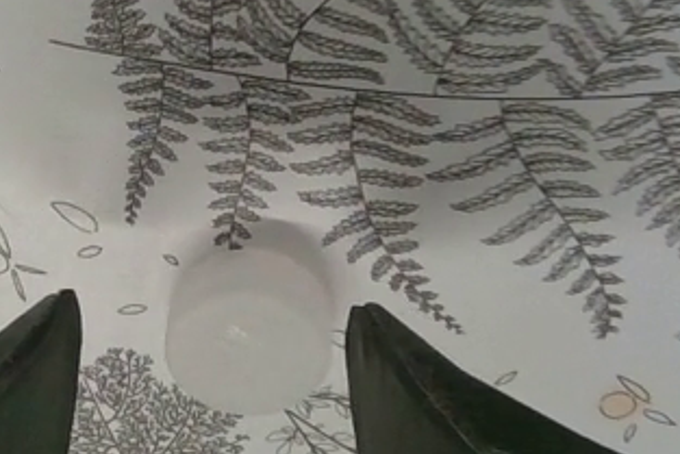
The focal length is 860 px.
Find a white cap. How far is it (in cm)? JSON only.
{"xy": [250, 326], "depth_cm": 16.5}
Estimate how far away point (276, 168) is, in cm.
15.5
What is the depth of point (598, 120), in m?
0.15
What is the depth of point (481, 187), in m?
0.15
